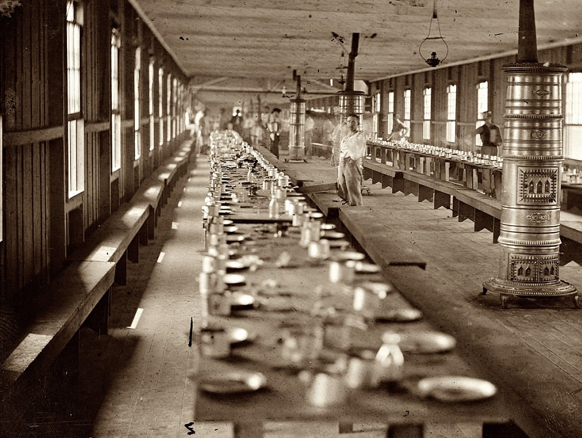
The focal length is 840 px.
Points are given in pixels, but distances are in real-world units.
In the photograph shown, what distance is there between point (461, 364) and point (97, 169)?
4.83m

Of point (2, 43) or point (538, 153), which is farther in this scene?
point (538, 153)

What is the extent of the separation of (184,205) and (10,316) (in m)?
12.1

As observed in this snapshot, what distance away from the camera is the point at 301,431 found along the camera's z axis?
4.14 m

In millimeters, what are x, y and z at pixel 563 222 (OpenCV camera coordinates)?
(3015, 35, 9149)

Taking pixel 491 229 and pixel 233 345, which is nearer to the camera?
pixel 233 345

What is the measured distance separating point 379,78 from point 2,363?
732 inches

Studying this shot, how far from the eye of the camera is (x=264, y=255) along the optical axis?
205 inches

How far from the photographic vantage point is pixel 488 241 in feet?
38.3

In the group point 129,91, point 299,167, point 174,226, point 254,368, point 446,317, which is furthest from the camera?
point 299,167

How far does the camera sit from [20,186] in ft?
16.5

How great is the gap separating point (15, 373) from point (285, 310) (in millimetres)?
1442

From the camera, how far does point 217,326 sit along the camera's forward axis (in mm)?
4211

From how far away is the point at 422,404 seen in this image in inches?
166

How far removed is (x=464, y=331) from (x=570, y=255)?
3398 mm

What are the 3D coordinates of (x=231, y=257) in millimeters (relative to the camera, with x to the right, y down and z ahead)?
(-368, 239, 5231)

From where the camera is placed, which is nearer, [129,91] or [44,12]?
[44,12]

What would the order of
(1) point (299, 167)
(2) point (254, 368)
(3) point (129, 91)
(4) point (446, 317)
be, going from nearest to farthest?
(2) point (254, 368), (4) point (446, 317), (3) point (129, 91), (1) point (299, 167)

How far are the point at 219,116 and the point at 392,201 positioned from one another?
39324mm

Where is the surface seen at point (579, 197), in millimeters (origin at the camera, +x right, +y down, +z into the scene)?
(3933, -296, 11244)

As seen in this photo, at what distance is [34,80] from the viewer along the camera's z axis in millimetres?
5273

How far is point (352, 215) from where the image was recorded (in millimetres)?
12420

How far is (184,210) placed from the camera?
14.5 meters
